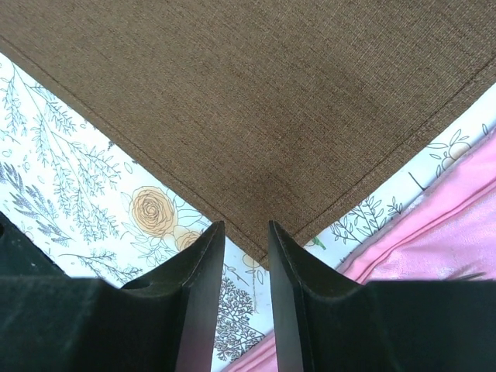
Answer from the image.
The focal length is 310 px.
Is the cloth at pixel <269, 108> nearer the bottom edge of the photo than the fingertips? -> no
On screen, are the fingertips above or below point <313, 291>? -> above
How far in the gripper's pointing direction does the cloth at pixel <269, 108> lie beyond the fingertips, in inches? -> ~2.7 in
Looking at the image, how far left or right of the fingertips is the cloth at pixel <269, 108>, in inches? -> 0.5 in to the right
